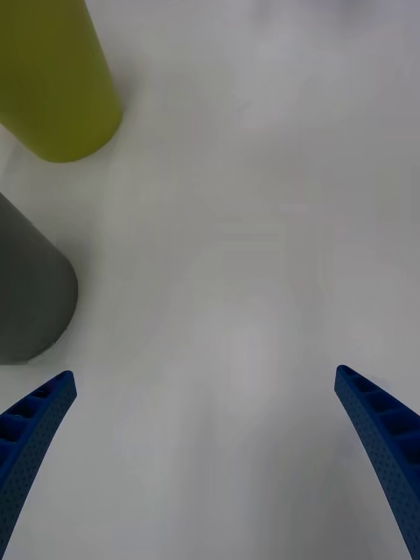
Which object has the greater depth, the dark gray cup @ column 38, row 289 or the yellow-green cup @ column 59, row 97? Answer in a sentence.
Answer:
The yellow-green cup is more distant.
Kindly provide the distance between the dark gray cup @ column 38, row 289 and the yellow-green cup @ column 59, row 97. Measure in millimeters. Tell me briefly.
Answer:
Looks like 235 millimetres.
